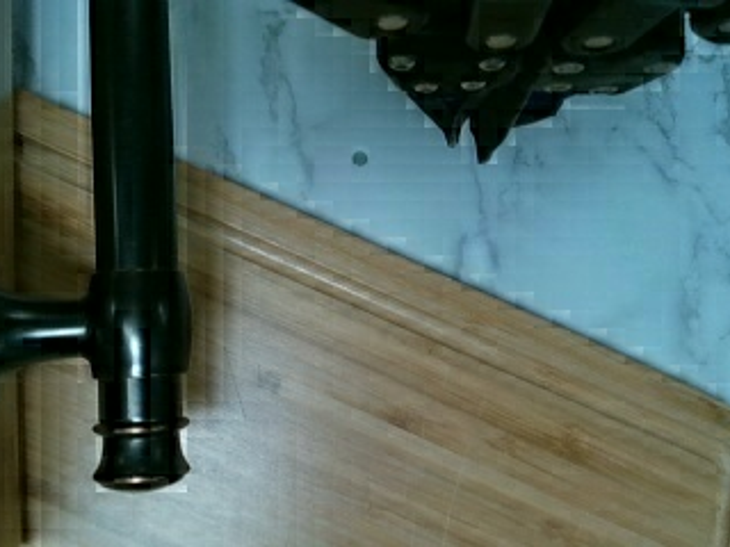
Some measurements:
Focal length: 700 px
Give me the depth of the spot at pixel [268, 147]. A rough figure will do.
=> ~281 mm
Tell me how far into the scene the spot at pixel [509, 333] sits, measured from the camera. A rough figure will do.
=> ~276 mm
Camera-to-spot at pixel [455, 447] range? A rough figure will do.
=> ~268 mm
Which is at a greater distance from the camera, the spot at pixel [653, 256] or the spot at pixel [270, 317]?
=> The spot at pixel [653, 256]
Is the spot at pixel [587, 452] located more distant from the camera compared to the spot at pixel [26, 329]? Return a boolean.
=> True
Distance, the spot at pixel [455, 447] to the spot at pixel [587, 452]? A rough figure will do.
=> ~52 mm
